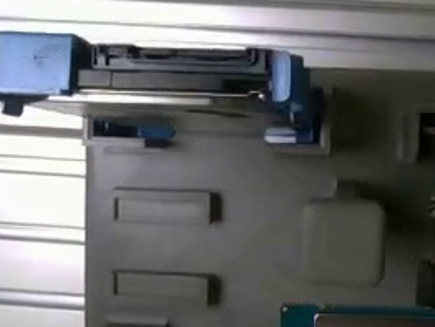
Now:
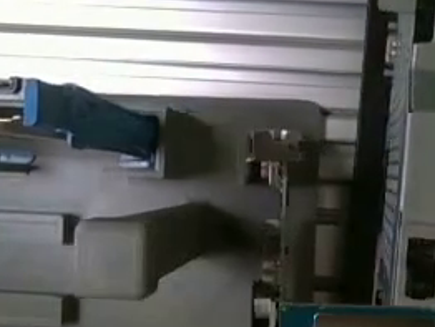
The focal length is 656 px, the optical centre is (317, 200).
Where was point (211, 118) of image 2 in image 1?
[361, 91]
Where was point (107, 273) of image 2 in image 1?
[341, 259]
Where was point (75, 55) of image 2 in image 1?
[215, 24]
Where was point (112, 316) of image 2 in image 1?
[257, 297]
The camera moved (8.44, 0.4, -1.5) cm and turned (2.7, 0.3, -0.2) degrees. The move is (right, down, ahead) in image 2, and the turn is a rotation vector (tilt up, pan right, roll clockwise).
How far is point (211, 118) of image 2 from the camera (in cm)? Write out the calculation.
Match in image 1: (361, 91)
Lens distortion: small
Corrected for the turn = (361, 91) rotated by (-2.7, -0.3, 0.2) degrees = (358, 123)
Parallax in x = 358 - 211 = 147 px
Pixels from centre = 358 - 317 = 41 px
Depth = (focal length × move right - pixels from centre × move ahead) / parallax = (656 × 8.44 - 41 × (-1.5)) / 147 = (5536.64 - (-61.5)) / 147 = 5598.14 / 147 = 38.1 cm
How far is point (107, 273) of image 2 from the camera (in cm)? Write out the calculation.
Match in image 1: (341, 259)
Lens distortion: small
Corrected for the turn = (341, 259) rotated by (-2.7, -0.3, 0.2) degrees = (337, 290)
Parallax in x = 337 - 107 = 230 px
Pixels from centre = 337 - 317 = 20 px
Depth = (focal length × move right - pixels from centre × move ahead) / parallax = (656 × 8.44 - 20 × (-1.5)) / 230 = (5536.64 - (-30)) / 230 = 5566.64 / 230 = 24.2 cm
